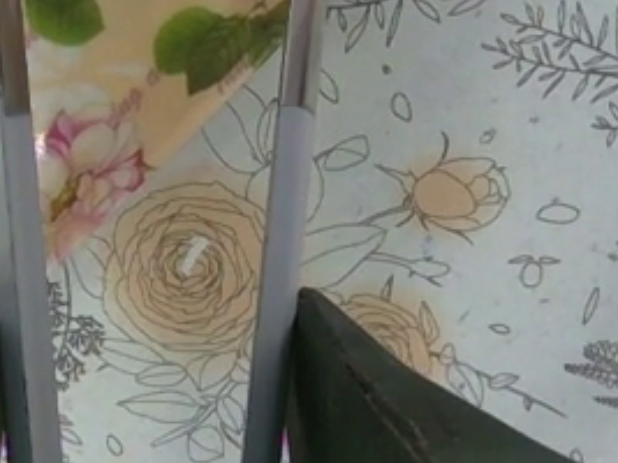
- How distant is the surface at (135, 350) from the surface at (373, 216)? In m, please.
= 0.059
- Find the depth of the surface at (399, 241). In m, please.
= 0.214
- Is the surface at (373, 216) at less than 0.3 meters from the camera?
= yes
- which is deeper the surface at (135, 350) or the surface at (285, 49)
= surface at (135, 350)
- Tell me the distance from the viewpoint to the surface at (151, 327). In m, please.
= 0.216
